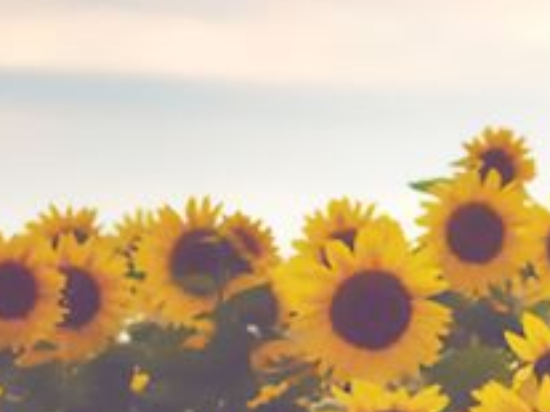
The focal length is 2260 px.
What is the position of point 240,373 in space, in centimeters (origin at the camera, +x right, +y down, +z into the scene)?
(-11, 55, 741)

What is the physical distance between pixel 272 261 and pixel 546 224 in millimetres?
1692

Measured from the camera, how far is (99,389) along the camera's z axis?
719cm

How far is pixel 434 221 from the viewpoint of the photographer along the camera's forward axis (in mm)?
9178

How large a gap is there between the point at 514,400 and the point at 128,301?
4.10 meters

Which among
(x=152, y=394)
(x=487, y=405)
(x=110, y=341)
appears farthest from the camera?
(x=110, y=341)

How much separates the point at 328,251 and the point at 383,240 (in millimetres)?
213

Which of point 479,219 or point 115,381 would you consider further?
point 479,219

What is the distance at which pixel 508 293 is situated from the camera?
31.9 ft

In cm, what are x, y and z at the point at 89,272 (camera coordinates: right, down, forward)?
(-71, 25, 870)

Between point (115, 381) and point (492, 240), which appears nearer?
point (115, 381)

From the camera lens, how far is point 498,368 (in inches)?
260

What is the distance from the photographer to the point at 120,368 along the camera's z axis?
24.3ft

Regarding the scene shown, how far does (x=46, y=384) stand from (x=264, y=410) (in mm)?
773

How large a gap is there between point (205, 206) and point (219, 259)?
0.47m

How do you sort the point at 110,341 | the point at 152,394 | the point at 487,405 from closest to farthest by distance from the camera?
the point at 487,405, the point at 152,394, the point at 110,341

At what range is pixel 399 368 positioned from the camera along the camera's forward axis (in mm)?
7246

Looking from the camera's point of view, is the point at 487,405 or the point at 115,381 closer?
the point at 487,405

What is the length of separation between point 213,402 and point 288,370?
1.24ft

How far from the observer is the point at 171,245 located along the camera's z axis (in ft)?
29.6

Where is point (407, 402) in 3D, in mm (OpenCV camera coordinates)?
(293, 435, 4981)

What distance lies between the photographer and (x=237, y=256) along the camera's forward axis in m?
8.82

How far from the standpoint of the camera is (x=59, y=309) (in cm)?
852
